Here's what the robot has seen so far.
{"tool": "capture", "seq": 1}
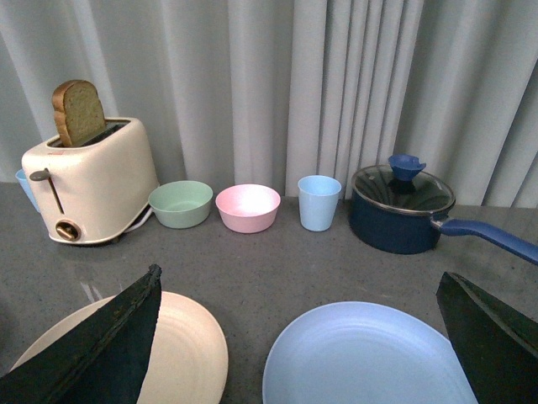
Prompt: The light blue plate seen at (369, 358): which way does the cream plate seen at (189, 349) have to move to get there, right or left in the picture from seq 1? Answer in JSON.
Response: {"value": "right"}

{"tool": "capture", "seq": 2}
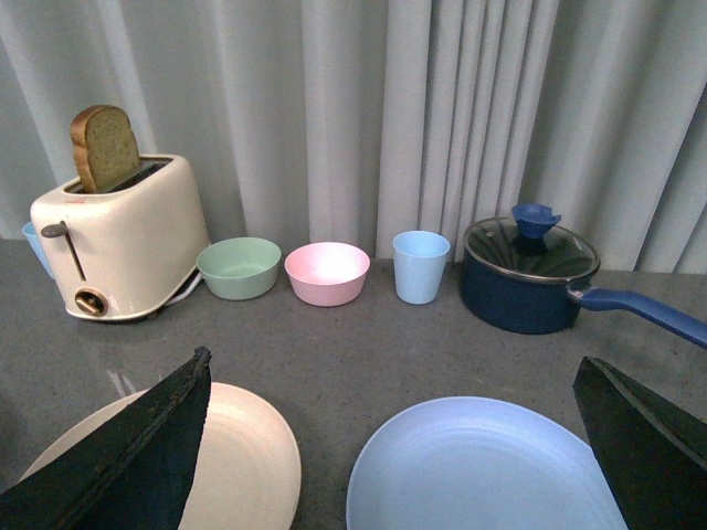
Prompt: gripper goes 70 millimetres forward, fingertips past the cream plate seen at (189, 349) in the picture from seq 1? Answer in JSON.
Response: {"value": false}

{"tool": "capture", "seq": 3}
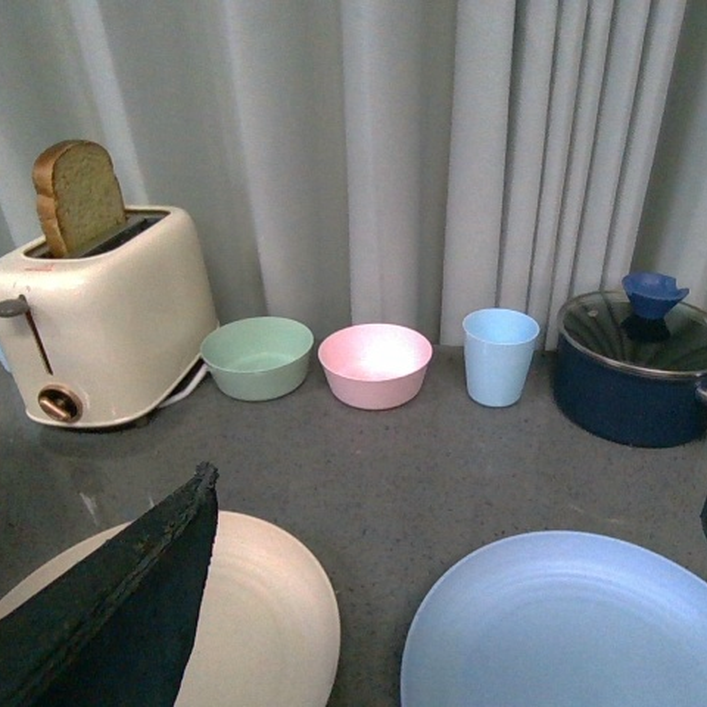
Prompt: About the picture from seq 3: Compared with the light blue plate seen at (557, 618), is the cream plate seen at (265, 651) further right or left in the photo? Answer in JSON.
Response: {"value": "left"}

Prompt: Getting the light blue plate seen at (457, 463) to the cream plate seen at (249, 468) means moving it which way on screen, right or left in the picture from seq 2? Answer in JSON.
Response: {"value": "left"}

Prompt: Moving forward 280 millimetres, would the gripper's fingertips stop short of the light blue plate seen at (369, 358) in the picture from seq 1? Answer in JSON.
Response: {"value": false}

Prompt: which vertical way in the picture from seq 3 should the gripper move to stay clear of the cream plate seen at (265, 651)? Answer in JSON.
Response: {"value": "up"}

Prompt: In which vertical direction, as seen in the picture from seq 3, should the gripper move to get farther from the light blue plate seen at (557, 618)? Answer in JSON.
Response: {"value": "up"}

